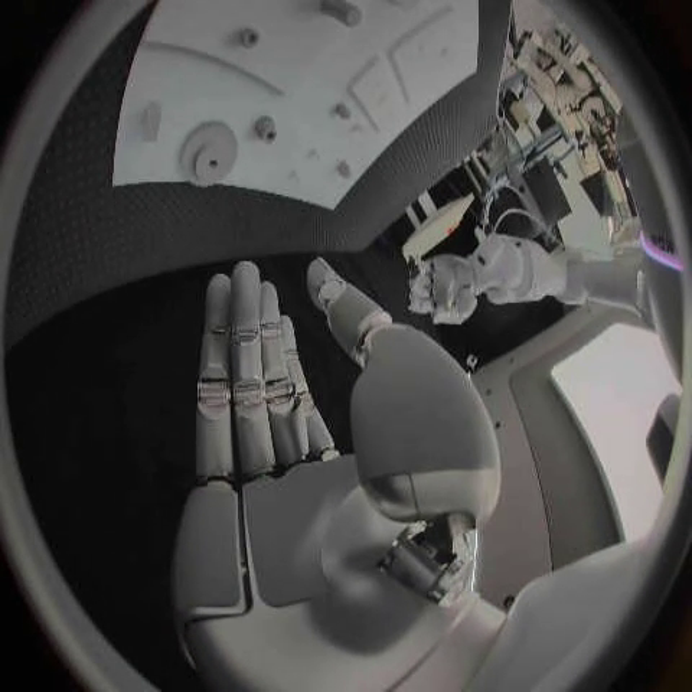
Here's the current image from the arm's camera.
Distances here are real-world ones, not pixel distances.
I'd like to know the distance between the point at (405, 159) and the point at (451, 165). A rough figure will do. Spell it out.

two hundred ninety-three millimetres

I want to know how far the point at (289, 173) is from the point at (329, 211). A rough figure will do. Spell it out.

one hundred seventy-five millimetres

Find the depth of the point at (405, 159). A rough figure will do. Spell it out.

three hundred sixty-one millimetres

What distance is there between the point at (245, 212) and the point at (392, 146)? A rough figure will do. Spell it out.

two hundred ninety-eight millimetres

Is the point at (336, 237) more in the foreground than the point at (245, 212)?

no

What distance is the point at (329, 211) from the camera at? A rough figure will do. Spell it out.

three hundred ninety-nine millimetres

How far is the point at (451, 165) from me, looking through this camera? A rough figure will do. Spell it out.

four hundred eighty-seven millimetres

